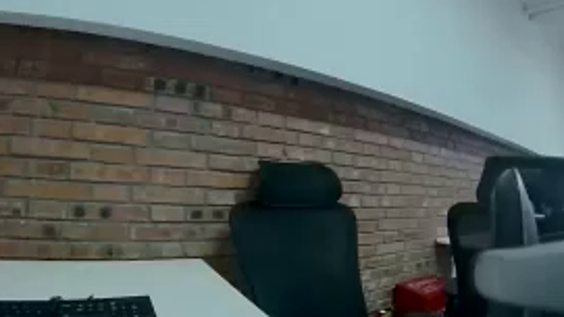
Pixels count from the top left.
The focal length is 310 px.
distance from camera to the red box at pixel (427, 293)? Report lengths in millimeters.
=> 1336 millimeters
